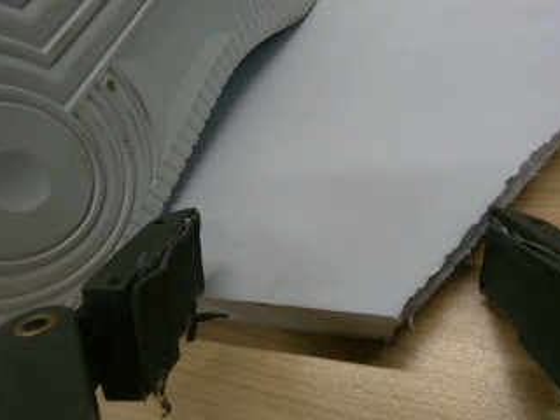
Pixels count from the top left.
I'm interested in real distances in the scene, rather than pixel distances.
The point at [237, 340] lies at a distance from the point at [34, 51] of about 92 mm.
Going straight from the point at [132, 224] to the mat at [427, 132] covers 97 mm.
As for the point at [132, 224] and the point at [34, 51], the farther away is the point at [132, 224].
